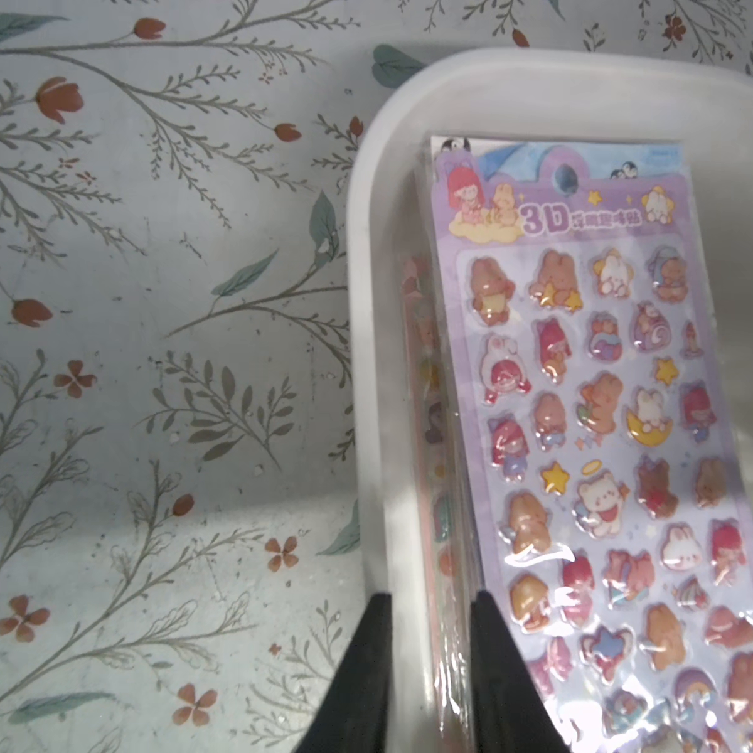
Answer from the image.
1. How far should the hand move laterally to line up with the blue penguin sticker sheet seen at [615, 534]? Tell me briefly.
About 57 mm to the right.
